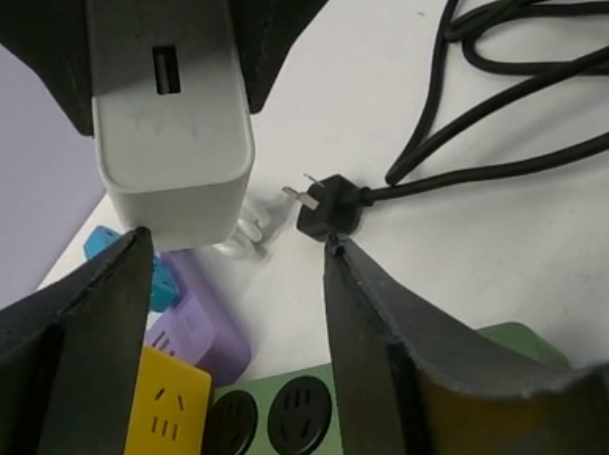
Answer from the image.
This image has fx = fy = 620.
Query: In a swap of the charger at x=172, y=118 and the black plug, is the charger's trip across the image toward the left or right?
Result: right
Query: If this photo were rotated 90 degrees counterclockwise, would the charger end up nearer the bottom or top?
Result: bottom
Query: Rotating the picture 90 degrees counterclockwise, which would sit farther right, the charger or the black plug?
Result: the black plug
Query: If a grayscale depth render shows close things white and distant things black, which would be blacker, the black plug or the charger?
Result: the black plug
